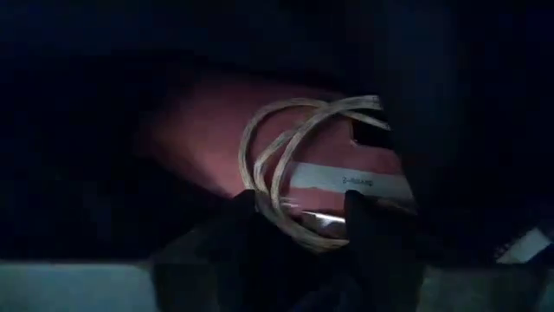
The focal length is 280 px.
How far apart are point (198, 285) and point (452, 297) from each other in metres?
0.046

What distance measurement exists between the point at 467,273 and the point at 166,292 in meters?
0.049

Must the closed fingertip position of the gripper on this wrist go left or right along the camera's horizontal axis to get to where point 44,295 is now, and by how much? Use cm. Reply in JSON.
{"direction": "left", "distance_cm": 3.9}

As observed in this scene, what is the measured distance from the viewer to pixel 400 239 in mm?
69

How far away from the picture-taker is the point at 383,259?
7.6 centimetres

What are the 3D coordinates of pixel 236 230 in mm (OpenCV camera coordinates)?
(-10, 19, 73)

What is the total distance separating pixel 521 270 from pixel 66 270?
62 mm

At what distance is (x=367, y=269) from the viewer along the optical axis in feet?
0.290

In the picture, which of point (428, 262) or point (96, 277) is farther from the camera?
point (428, 262)

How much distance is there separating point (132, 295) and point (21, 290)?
0.044 feet

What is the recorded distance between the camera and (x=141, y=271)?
3.4 centimetres

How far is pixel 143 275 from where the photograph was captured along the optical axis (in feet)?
0.111

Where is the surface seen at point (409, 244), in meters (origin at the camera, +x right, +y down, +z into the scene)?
(0.032, 0.021, 0.066)

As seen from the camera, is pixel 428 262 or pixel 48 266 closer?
pixel 48 266

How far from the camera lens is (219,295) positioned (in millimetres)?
61

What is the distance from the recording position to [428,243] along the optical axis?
0.066 meters

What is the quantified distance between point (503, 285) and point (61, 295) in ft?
0.201

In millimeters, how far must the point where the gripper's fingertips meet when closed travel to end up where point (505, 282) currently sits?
71

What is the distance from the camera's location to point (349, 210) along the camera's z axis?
102 mm

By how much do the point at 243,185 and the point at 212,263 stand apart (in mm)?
54

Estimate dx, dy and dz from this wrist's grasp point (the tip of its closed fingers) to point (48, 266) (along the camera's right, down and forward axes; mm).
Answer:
(-38, -5, -76)

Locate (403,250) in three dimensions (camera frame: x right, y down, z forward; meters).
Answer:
(0.030, 0.022, 0.065)

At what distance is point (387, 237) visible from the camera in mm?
74
